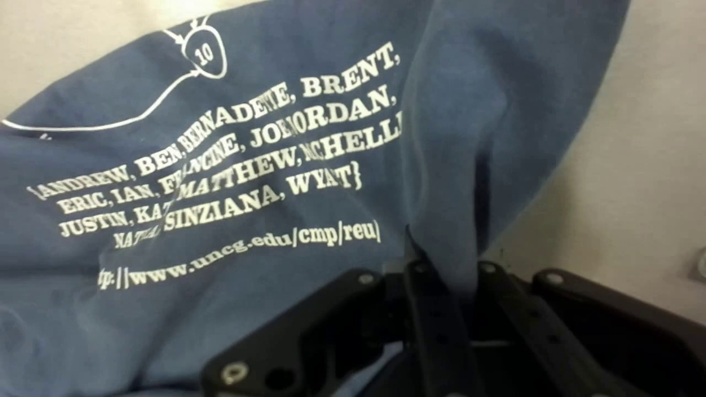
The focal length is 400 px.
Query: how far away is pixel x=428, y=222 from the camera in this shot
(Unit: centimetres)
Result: 13cm
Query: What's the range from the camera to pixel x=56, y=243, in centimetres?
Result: 24cm
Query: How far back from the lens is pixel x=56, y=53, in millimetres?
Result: 233mm
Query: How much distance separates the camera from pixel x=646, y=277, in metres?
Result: 0.24m
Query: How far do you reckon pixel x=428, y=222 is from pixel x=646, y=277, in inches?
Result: 7in
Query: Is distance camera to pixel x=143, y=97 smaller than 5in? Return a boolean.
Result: false
